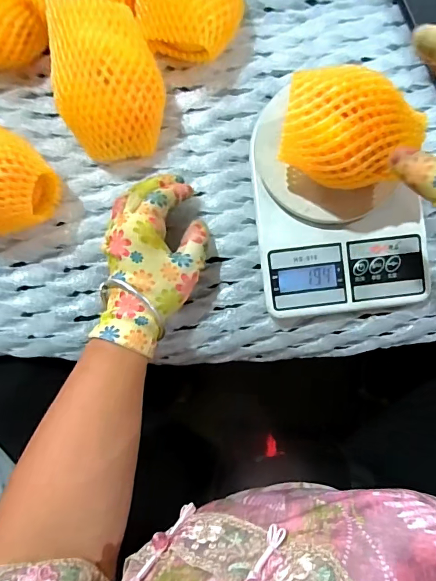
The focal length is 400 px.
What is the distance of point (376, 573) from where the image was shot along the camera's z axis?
0.680 feet

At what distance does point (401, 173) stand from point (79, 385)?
0.931ft

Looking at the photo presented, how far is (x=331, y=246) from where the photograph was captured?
36.3 cm

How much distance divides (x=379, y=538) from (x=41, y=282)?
0.360 metres

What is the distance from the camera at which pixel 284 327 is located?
1.251 feet

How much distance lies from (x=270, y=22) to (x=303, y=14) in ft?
0.110

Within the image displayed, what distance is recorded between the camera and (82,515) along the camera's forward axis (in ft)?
0.951

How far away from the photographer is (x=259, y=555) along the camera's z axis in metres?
0.232

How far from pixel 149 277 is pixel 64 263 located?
0.368 ft

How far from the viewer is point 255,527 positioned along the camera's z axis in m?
0.251

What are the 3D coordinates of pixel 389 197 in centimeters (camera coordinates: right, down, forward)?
(15.5, -8.1, 35.2)

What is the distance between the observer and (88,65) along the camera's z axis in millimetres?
372

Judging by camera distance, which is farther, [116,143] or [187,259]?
[116,143]

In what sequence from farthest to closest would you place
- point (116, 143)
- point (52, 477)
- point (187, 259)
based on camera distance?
point (116, 143) → point (187, 259) → point (52, 477)

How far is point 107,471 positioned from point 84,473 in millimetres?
16

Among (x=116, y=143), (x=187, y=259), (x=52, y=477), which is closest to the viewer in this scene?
(x=52, y=477)

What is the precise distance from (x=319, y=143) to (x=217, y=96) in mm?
158

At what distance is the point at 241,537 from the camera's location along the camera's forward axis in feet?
0.804

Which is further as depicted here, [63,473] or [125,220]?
[125,220]

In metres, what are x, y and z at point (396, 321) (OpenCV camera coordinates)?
(0.172, 0.031, 0.365)

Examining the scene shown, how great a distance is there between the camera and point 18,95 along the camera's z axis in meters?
0.438

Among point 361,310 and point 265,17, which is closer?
point 361,310

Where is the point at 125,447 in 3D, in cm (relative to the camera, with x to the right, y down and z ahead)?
(-7.1, 12.7, 32.4)
